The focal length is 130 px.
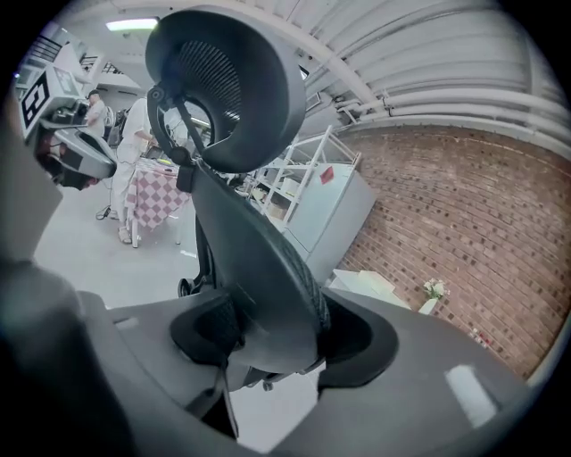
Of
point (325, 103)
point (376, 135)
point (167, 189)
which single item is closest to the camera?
point (167, 189)

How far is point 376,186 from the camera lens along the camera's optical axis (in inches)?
54.05

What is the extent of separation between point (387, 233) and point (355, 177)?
0.655 meters

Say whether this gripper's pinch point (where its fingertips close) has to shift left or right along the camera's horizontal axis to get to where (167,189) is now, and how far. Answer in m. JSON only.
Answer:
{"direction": "left", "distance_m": 1.067}

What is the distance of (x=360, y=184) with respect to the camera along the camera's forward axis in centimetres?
110.9

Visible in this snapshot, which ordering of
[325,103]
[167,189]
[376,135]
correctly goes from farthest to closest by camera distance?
1. [325,103]
2. [376,135]
3. [167,189]

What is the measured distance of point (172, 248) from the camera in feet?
4.121

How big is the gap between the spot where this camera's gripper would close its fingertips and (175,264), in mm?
1518

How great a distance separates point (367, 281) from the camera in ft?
3.015

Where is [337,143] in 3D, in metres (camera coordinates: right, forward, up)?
(0.668, 1.496, 1.032)

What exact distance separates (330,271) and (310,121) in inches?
110.38

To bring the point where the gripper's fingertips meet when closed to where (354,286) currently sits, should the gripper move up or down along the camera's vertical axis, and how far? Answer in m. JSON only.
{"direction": "down", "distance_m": 0.372}

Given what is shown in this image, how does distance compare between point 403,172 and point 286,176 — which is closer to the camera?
point 403,172

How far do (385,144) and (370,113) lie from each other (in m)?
0.512

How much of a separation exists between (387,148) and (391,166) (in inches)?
11.63

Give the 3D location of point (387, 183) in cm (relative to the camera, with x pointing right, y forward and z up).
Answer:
(114.8, 126.2, 46.0)

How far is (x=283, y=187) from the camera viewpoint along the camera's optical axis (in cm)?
206.0

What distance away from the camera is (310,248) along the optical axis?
1229 millimetres

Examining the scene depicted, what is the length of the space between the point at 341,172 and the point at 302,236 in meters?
0.711

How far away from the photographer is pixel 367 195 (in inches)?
47.61

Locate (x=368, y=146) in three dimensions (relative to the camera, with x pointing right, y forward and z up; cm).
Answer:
(118.2, 158.7, 110.8)

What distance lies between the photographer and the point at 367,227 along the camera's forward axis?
1370 millimetres

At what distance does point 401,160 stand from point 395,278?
1.260m

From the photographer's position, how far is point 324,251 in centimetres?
130.1

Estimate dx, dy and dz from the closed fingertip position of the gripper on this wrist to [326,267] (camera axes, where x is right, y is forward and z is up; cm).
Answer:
(46.9, 133.9, -43.1)

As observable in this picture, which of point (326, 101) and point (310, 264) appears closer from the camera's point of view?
point (310, 264)

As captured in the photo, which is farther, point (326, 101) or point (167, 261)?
point (326, 101)
